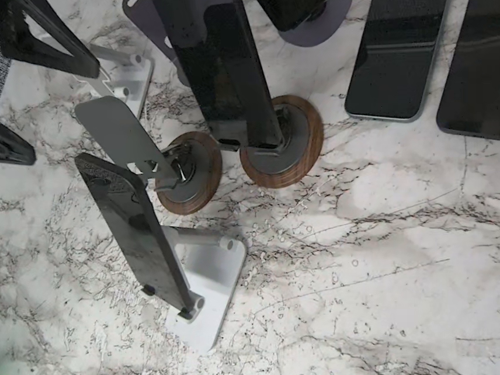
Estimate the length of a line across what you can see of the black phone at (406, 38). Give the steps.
Physical size ~ 7.0 cm
Endpoints: (364, 27), (436, 46)
Size in the image = sqrt((436 - 364)**2 + (46 - 27)**2) = 74 px
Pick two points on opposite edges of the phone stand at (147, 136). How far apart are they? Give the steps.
Physical size ~ 14.5 cm
Endpoints: (102, 97), (213, 194)
Size in the image = sqrt((213 - 102)**2 + (194 - 97)**2) = 147 px
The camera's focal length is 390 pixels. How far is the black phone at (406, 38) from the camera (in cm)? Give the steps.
Depth = focal length * physical size / size in the image = 390 * 7.0 / 74 = 36.9 cm
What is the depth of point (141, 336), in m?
0.442
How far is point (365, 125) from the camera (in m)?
0.368
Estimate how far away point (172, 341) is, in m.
0.420
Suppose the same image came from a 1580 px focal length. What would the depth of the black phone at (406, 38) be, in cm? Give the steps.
Depth = focal length * physical size / size in the image = 1580 * 7.0 / 74 = 149.5 cm
